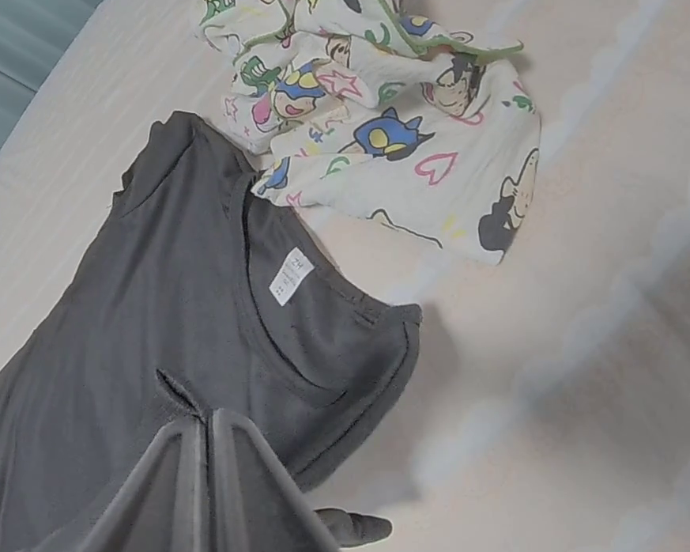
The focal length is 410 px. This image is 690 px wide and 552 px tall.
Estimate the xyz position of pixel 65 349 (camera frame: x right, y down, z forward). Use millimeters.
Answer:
(-283, 88, 361)

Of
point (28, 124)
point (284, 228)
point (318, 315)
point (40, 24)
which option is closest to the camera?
point (318, 315)

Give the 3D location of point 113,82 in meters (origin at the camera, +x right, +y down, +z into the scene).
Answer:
(-0.372, -0.323, 0.556)

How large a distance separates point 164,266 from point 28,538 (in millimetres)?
319

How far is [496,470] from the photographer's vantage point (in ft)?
0.59

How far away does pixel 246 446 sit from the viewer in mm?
82

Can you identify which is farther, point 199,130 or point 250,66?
point 199,130

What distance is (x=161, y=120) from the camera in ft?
1.36

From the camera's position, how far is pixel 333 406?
217 mm

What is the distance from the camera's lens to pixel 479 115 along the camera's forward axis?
20.9 centimetres

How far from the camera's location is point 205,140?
1.115 feet

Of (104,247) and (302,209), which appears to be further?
(104,247)

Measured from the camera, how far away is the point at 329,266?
248 mm

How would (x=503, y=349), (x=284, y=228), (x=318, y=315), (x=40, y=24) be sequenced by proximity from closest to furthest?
(x=503, y=349), (x=318, y=315), (x=284, y=228), (x=40, y=24)

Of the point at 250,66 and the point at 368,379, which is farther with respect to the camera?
the point at 250,66

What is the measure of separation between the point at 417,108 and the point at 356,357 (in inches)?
5.77

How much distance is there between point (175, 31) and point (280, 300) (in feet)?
1.54

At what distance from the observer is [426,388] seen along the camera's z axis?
0.21 meters

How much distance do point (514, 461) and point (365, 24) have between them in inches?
8.22

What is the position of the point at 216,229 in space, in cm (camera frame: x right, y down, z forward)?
(-9.9, -3.5, 30.7)

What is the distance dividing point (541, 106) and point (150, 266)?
0.32m

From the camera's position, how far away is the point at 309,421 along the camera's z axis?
0.721ft

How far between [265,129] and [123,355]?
0.22 meters
